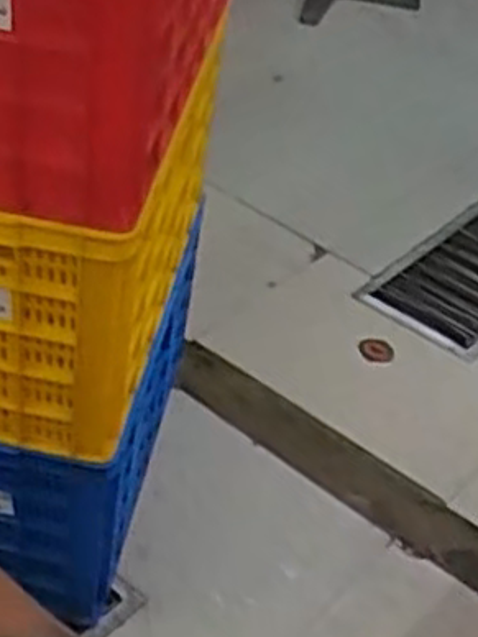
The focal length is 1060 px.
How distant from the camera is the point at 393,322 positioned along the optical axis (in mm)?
2281

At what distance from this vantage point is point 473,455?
2.120 meters

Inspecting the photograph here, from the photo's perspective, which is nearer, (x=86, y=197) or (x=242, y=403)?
(x=86, y=197)

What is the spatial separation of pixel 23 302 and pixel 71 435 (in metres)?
0.218

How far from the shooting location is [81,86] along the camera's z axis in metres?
1.000

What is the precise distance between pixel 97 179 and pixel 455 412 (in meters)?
1.307

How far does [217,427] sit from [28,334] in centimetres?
75.9

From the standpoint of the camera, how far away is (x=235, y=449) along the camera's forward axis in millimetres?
1896

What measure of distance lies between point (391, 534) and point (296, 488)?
0.588ft

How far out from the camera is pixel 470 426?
2.157 m

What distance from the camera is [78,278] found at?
3.735ft

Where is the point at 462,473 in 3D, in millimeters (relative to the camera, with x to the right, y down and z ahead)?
(429, 299, 2084)

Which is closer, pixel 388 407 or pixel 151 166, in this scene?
pixel 151 166

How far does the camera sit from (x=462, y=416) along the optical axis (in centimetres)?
217.2

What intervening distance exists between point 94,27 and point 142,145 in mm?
146

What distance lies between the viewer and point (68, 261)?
1121 millimetres

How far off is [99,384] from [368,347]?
104.2 centimetres

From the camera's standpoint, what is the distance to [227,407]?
6.353 feet

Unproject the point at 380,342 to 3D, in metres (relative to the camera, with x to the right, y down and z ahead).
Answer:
(0.291, 0.049, 2.220)

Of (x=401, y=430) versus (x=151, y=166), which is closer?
(x=151, y=166)

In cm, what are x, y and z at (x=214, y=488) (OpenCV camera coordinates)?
(-4.3, 29.5, 184.5)

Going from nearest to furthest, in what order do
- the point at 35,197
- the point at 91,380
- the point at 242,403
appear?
1. the point at 35,197
2. the point at 91,380
3. the point at 242,403

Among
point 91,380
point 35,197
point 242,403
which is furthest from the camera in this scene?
point 242,403
